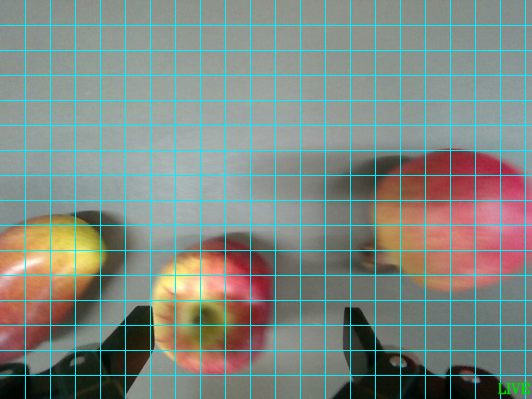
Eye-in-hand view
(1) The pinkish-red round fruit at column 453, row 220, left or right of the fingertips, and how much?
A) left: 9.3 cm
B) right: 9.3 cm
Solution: B)
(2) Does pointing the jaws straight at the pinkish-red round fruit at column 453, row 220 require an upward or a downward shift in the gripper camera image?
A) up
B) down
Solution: A)
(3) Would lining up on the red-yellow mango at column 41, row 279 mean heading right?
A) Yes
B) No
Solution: B)
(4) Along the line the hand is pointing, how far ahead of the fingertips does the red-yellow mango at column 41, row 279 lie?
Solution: 2.4 cm
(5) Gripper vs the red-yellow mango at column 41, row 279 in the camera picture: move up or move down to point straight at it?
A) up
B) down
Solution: A)
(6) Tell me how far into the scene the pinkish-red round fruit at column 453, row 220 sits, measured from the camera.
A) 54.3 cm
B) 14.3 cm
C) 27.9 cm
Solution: B)
